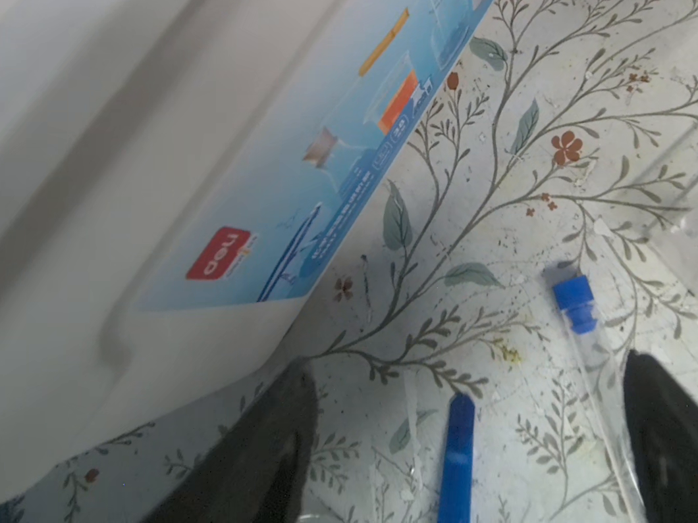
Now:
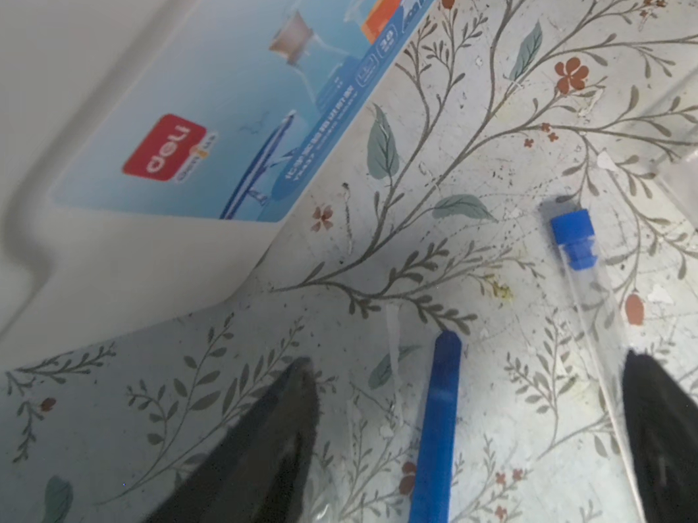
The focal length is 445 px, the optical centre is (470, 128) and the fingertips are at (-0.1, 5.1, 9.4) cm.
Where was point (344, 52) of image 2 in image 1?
[362, 147]
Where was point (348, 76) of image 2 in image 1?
[366, 164]
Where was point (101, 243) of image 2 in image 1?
[166, 336]
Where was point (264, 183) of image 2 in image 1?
[294, 266]
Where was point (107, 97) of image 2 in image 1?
[181, 225]
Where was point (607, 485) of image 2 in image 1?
out of view
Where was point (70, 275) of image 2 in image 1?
[141, 365]
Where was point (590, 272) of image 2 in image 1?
[592, 335]
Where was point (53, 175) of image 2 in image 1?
[136, 291]
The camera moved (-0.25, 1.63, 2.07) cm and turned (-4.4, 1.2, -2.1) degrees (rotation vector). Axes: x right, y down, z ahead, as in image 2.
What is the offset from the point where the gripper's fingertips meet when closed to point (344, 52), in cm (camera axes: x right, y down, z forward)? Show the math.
Match in image 1: (362, 147)
Lens distortion: small, but non-square pixels can throw off triangulation
Estimated depth ≈ 15.1 cm
Right of the camera ≈ -4.3 cm
Down from the camera ≈ -2.4 cm
Offset = (right, down, depth) - fingertips = (-4.3, -2.4, 15.1) - (-0.1, 5.1, 9.4) = (-4.2, -7.5, 5.7) cm
Is that point where the fingertips would close? no
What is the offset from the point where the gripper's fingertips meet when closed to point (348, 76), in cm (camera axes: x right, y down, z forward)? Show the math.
Match in image 1: (366, 164)
Lens distortion: small, but non-square pixels can throw off triangulation
Estimated depth ≈ 16.3 cm
Right of the camera = (x - centre x) · depth / focal length = (348 - 470) · 16.3 / 445 = -4.5 cm
Down from the camera = (y - centre y) · depth / focal length = (76 - 128) · 16.3 / 445 = -1.9 cm
Offset = (right, down, depth) - fingertips = (-4.5, -1.9, 16.3) - (-0.1, 5.1, 9.4) = (-4.4, -7.0, 6.9) cm
Is that point where the fingertips would close? no
